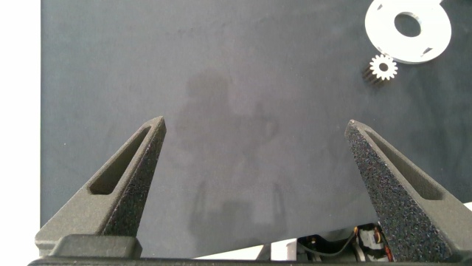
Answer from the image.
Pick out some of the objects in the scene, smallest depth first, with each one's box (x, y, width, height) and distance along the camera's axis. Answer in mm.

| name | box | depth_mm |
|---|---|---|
| small metal gear | [363, 55, 35, 30] | 368 |
| white ring disc | [365, 0, 86, 64] | 398 |

